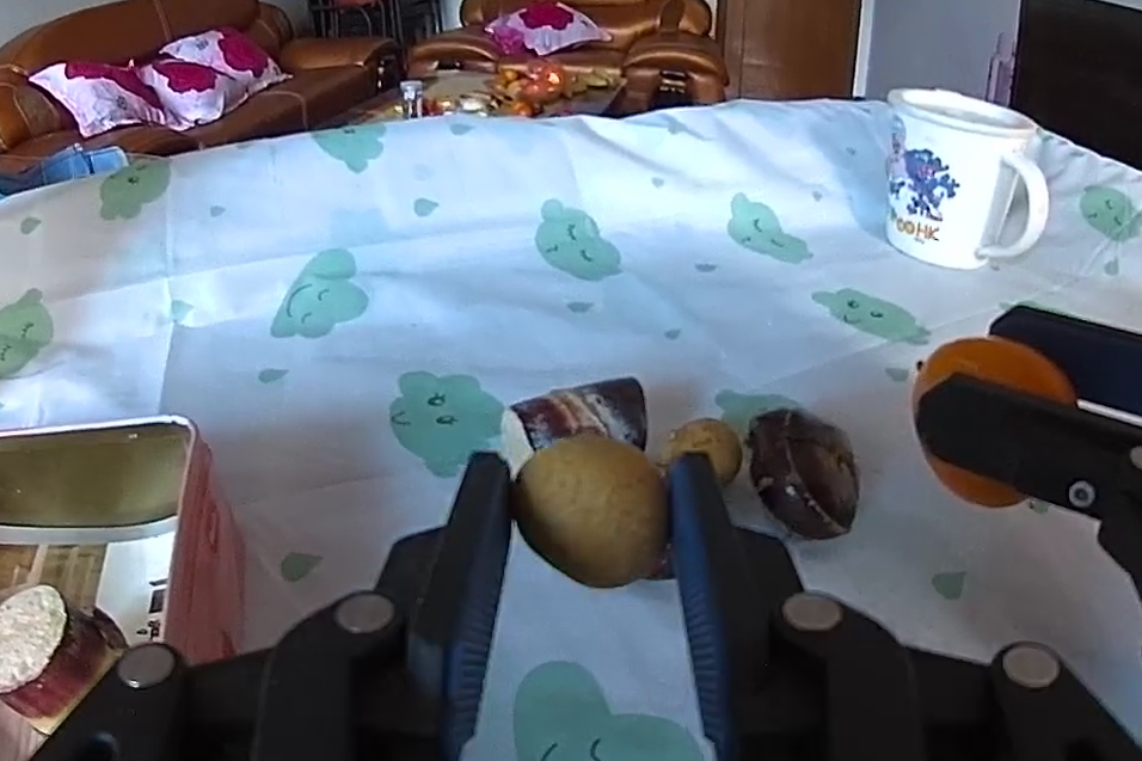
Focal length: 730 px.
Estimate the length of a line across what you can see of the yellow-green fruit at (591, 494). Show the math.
Physical span ~ 2.5 cm
Opposite edges: (591, 435), (591, 585)
Span in pixels = 585 - 435 = 150 px
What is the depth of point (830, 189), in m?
0.480
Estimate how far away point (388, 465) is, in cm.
24.9
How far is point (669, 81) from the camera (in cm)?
325.7
